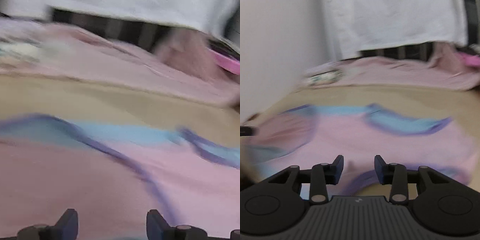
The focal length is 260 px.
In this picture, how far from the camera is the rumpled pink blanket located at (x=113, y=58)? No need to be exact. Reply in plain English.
I'd estimate 74 cm.

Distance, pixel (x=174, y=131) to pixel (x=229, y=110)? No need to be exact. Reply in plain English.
38 cm

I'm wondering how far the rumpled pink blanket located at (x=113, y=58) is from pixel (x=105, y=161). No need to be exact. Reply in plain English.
48 cm

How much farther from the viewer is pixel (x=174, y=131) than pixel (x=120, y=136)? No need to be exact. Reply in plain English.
Roughly 8 cm farther from the camera.

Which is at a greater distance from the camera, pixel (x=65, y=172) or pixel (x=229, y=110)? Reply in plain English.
Pixel (x=229, y=110) lies farther out.

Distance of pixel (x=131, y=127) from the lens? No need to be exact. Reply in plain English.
It's about 42 cm away.

